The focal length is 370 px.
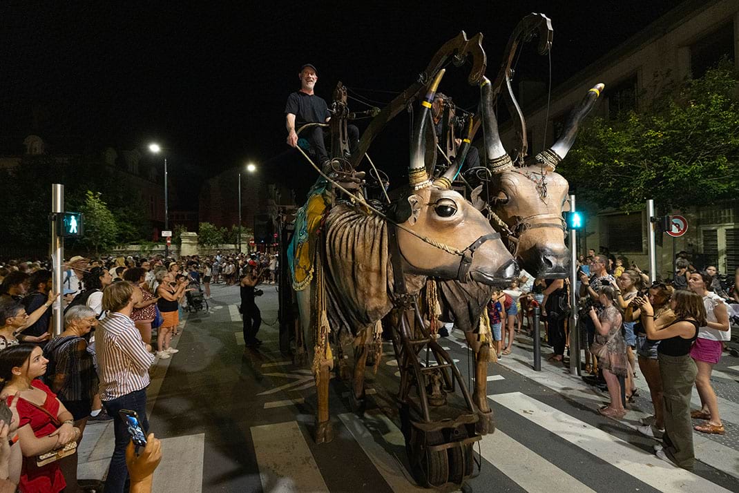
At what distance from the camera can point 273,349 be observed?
8.70m

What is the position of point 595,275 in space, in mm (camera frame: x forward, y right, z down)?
(7559, 4600, 597)

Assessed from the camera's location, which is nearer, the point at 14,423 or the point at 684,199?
the point at 14,423

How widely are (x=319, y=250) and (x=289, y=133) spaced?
190cm

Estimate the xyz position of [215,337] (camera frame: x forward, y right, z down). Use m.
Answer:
(9.80, -4.05, 2.41)

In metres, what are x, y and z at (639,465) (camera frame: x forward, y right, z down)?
(3.77, 2.75, 2.23)

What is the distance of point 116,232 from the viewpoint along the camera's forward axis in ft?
97.3

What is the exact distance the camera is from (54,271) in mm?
5121

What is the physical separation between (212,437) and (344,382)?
2.35 meters

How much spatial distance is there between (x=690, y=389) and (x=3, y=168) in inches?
1823

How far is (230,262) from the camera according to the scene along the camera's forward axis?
24219 mm

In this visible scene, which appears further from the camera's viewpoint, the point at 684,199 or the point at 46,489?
the point at 684,199

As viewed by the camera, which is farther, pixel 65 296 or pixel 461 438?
pixel 65 296

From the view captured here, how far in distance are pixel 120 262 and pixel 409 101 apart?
1399 centimetres

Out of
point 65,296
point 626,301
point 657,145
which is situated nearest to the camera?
point 626,301

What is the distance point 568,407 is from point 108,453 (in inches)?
228

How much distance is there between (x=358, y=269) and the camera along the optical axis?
3.47m

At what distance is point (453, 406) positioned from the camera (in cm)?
361

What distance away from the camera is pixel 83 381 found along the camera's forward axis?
3566 millimetres

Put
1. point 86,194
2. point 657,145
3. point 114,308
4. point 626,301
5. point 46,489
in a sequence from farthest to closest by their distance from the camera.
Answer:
point 86,194 → point 657,145 → point 626,301 → point 114,308 → point 46,489

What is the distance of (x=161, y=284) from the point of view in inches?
336

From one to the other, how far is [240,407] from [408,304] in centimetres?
322

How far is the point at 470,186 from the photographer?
4715 millimetres
